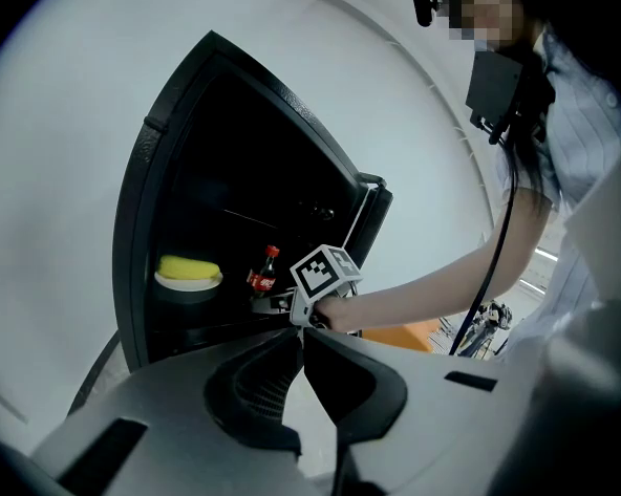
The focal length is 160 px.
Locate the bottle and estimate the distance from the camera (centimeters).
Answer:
(263,271), 33.1 centimeters

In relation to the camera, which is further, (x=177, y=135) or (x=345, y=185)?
(x=345, y=185)

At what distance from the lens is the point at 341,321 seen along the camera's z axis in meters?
0.237

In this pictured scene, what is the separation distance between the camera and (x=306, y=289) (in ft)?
0.720

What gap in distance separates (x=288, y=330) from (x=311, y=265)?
0.436ft

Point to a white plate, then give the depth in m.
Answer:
[192,284], 0.310 m

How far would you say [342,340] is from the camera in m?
0.087

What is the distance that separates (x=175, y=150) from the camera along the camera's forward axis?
0.367 ft

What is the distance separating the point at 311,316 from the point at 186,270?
310 millimetres

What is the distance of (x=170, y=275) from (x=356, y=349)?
39.2 centimetres

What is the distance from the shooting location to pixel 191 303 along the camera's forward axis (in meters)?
0.295

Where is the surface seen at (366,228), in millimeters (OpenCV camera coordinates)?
(122, -43, 334)

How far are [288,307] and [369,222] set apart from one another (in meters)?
0.239

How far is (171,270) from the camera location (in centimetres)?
28.1

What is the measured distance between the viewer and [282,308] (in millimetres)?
249

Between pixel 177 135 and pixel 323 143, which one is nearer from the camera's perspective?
pixel 177 135

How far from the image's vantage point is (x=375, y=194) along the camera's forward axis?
12.76 inches

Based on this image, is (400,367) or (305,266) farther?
(305,266)

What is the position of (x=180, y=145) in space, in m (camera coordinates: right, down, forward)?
(-0.136, -0.110, 0.120)
